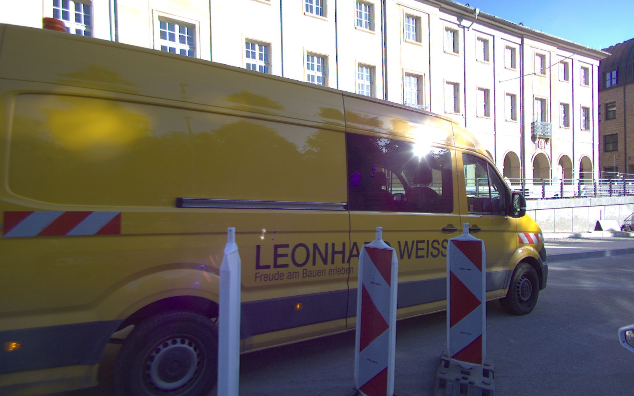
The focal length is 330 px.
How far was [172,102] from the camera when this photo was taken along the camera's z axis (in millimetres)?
2301

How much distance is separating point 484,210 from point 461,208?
34.0 inches

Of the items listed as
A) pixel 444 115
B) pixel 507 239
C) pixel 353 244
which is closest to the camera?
pixel 353 244

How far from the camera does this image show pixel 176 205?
2.26 m

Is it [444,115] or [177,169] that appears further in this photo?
[444,115]

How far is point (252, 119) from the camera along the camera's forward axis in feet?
8.47

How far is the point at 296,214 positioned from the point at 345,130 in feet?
3.07

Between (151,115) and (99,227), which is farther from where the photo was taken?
(151,115)

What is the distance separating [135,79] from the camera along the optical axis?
2.20 meters

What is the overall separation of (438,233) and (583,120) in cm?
3755

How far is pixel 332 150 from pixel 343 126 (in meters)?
0.27

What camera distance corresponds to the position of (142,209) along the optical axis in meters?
2.15

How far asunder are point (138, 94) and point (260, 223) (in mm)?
1200

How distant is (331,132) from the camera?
9.72ft

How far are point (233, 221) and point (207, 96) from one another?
3.02 ft

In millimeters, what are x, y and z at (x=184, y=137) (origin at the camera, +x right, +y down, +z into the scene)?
(-961, -433, 2314)

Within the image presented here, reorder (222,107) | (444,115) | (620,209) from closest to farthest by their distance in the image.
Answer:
(222,107)
(444,115)
(620,209)

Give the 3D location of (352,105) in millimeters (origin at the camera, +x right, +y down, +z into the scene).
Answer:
(324, -883, 3139)

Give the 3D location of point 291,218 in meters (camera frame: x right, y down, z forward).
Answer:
(-0.23, 0.14, 2.69)

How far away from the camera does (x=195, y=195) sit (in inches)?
92.5

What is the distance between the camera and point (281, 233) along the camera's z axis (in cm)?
263

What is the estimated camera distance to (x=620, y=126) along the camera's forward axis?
38857mm

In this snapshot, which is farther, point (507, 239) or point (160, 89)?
point (507, 239)
